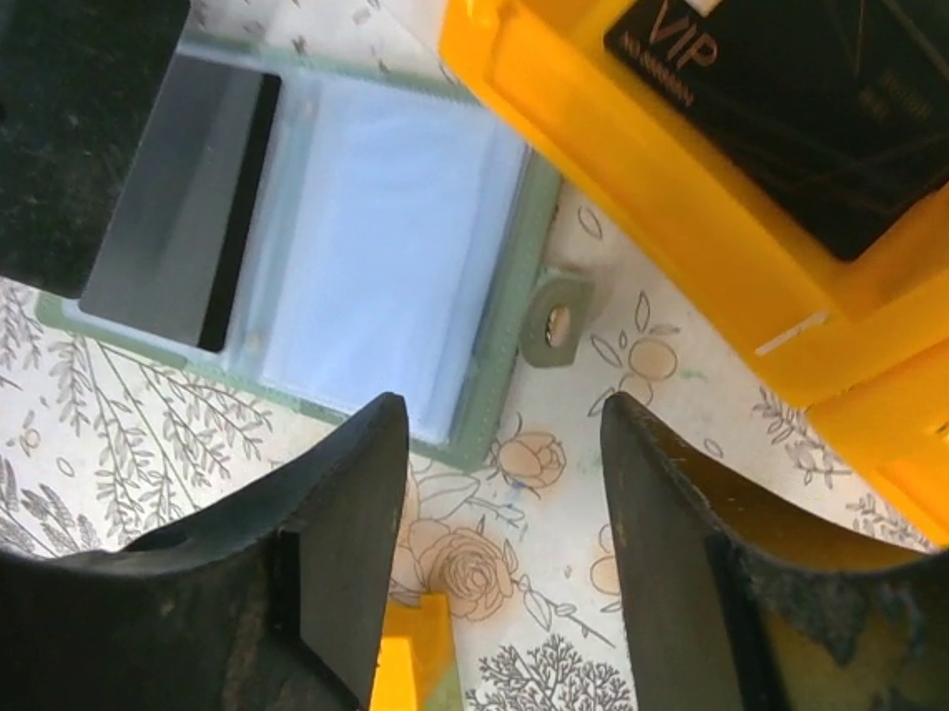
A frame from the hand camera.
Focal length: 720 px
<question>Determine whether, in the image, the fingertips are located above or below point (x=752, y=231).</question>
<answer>below</answer>
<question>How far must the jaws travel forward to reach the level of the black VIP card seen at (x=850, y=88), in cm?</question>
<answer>7 centimetres</answer>
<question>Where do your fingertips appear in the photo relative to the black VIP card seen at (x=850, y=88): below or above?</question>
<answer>below</answer>
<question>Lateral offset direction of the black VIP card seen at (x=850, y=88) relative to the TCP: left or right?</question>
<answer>right</answer>
